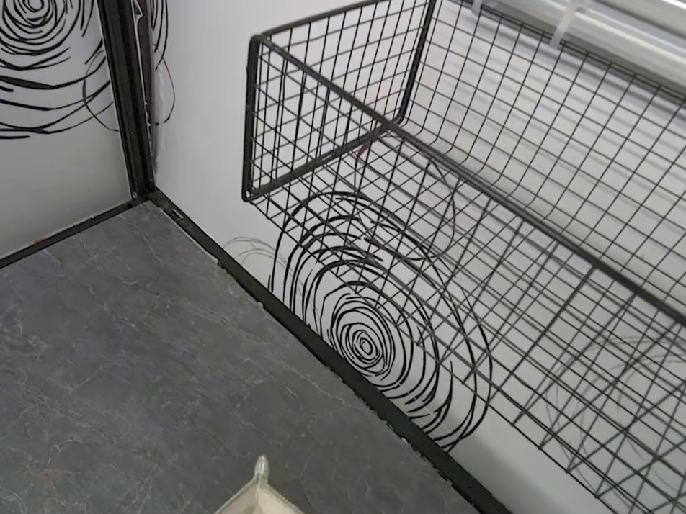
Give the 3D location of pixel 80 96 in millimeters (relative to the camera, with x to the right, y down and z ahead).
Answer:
(-343, -193, 628)

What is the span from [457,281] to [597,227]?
0.146 m

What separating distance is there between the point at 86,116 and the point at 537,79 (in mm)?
577

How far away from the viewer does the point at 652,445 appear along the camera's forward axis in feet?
1.282

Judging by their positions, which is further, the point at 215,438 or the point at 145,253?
the point at 145,253

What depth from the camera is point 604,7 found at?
263mm

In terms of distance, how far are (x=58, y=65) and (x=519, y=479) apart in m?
0.690

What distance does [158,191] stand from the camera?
75.3 cm

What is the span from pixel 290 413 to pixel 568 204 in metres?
0.340

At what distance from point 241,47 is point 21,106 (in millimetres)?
285

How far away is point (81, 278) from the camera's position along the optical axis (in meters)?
0.592

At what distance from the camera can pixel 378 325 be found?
0.553 meters

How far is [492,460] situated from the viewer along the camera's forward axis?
0.512 metres

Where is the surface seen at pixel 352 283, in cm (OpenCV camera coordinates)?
(0.9, 3.0, 55.7)

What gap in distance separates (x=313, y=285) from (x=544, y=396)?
0.286 m

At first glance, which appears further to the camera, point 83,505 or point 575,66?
point 83,505

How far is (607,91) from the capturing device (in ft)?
0.937

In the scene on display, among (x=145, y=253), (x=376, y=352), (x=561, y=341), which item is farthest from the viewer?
(x=145, y=253)

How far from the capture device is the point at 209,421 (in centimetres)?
49.7

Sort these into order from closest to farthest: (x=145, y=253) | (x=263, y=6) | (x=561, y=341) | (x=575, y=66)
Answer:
1. (x=575, y=66)
2. (x=561, y=341)
3. (x=263, y=6)
4. (x=145, y=253)

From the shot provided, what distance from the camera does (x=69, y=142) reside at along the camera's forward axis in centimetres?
64.4

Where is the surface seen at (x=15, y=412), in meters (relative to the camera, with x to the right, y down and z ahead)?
(-0.335, 0.149, 0.464)

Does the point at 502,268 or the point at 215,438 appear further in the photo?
the point at 215,438
